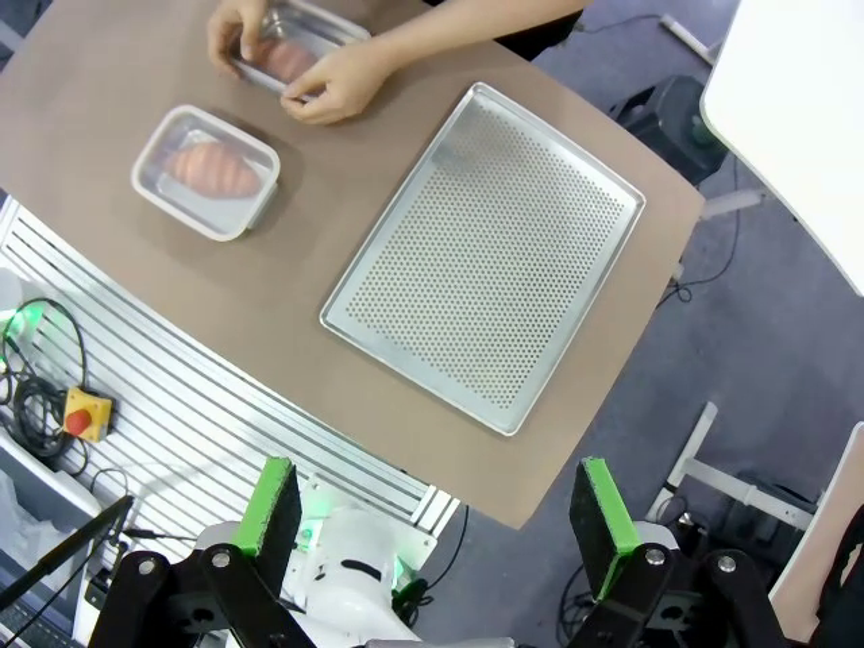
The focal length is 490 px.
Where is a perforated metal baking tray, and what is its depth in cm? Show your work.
Location: (469, 289)
Edge pixels: (393, 198), (583, 314)
Size in pixels = sqrt((583 - 393)^2 + (314 - 198)^2) = 223 px
Real size ≈ 30.6 cm
Distance from the camera = focal length * real size / size in pixels = 490 * 30.6 / 223 = 67.2 cm
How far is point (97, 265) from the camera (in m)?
0.587
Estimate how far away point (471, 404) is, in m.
0.651
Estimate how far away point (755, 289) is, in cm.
170.2
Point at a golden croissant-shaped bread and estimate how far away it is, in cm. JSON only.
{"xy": [208, 168], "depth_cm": 56.2}
